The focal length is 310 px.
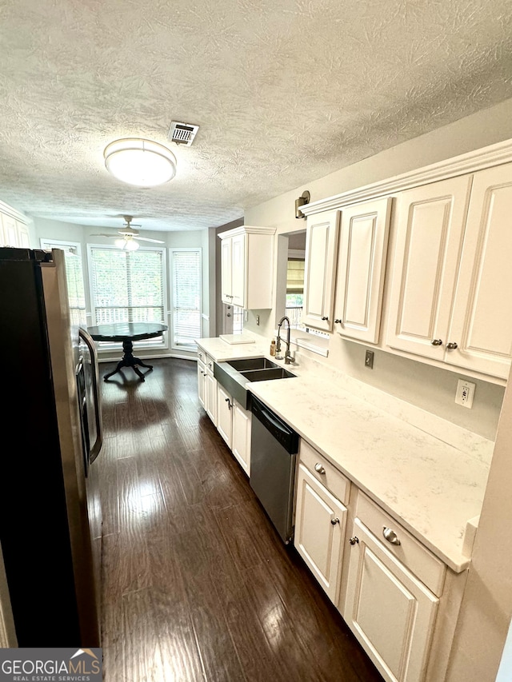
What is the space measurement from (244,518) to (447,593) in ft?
5.06

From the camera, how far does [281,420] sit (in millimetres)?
1920

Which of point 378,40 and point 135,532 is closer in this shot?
point 378,40

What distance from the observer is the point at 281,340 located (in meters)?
3.18

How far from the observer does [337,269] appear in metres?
1.97

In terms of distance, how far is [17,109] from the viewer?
154cm

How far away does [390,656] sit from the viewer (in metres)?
1.21

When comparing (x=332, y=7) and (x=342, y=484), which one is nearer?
(x=332, y=7)

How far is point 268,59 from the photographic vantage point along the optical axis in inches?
45.2

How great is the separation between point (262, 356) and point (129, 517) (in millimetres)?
1783

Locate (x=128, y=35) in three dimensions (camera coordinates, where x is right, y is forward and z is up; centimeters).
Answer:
(-43, 104, 104)

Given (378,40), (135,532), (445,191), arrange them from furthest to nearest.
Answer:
(135,532) > (445,191) > (378,40)

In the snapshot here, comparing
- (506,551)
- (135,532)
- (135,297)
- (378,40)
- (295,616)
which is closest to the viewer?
(506,551)

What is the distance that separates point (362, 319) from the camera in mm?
1753

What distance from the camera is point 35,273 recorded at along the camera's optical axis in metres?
0.95

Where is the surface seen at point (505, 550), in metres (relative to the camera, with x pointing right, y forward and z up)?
(0.71, 0.88, -0.60)

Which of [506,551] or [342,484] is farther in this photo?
[342,484]

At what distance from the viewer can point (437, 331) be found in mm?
1329

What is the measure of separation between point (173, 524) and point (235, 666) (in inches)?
37.9

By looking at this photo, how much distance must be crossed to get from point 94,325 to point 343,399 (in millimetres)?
5362

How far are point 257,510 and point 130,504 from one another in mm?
990

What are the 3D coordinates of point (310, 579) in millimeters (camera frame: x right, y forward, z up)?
(323, 1836, -1428)

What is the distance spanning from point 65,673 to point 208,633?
642 millimetres
